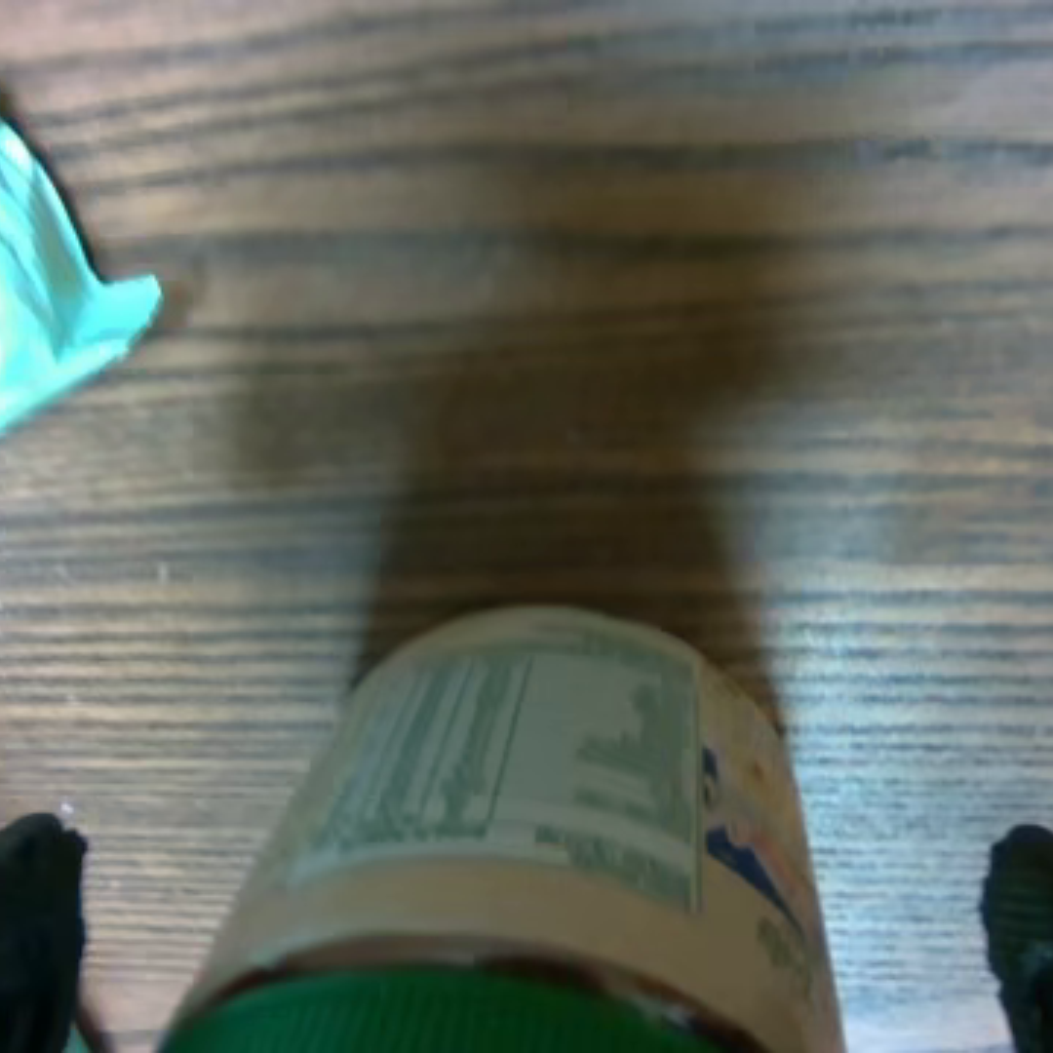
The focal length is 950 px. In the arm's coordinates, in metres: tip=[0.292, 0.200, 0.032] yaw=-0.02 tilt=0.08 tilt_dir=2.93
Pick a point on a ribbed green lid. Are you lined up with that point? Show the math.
Ribbed green lid: pixel (381, 1010)
Going straight down, the gripper lands at: (584, 659)
Gap right in the picture: about -0.010 m
Gap up in the picture: about 0.012 m (measured in the arm's xy plane; from this camera angle, the point appears below the landing spot)
Picture right, in the arm's axes = (cos(yaw), sin(yaw)) = (cos(-0.02), sin(-0.02)) = (1.000, -0.020)
Picture up, in the arm's axes = (-sin(yaw), cos(yaw)) = (0.020, 1.000)
Move = gap right * picture right + gap up * picture up = -0.010 * (1.000, -0.020) + 0.012 * (0.020, 1.000) = (-0.010, 0.012) m
New position = tip + move = (0.292, 0.200) + (-0.010, 0.012) = (0.282, 0.212) m
Distance to move = sqrt((-0.010)^2 + 0.012^2) = 0.016 m
Lined up (within 0.02 m)? 0.016 < 0.02, so yes
